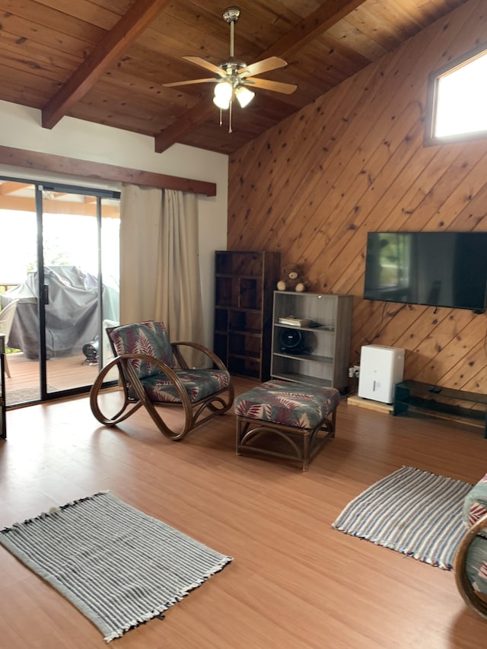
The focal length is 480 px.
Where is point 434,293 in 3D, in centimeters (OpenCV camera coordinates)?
(165, -27, 411)

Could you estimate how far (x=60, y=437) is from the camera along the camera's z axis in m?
3.51

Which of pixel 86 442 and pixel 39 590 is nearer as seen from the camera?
pixel 39 590

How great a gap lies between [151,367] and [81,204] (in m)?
1.85

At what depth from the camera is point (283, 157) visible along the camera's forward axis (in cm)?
523

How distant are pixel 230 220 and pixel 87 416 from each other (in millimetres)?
2990

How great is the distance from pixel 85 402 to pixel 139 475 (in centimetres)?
170

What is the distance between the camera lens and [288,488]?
282 centimetres

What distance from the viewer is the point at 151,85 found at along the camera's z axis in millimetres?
4102

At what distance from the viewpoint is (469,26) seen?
3.86 m

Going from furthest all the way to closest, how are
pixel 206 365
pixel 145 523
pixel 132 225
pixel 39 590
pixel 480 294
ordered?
pixel 206 365 > pixel 132 225 > pixel 480 294 > pixel 145 523 > pixel 39 590

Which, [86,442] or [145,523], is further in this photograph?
[86,442]

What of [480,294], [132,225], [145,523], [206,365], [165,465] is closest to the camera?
[145,523]

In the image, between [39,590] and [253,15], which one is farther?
[253,15]

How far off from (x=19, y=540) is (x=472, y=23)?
4785 mm

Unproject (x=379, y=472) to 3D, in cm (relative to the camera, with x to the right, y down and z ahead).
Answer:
(88, 96, 307)

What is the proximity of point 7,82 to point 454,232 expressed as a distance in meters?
3.76

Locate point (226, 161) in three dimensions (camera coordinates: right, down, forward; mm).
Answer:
(-207, -1972, 5758)

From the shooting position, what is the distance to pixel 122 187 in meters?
4.70

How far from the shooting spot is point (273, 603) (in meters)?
1.87

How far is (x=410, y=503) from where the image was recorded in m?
2.66

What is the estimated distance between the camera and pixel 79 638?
168cm

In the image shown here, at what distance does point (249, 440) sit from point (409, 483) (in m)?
1.13
